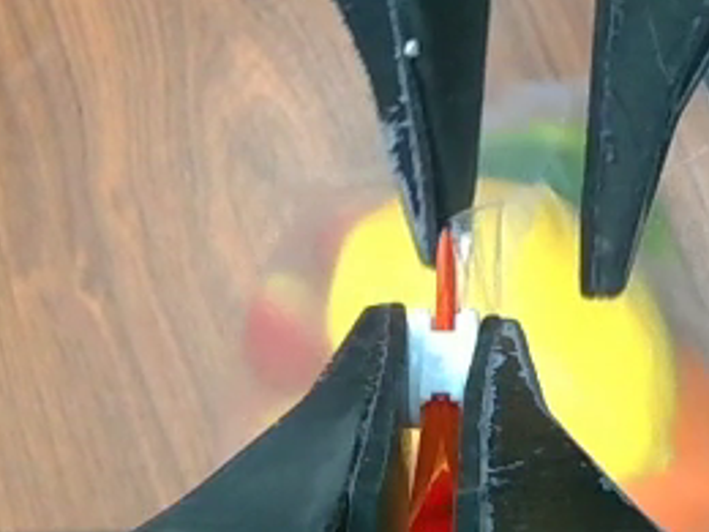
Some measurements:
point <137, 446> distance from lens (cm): 42.4
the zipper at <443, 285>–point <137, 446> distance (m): 0.301
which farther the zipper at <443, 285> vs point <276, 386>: point <276, 386>
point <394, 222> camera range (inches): 16.1
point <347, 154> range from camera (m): 0.419
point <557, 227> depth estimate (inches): 15.3
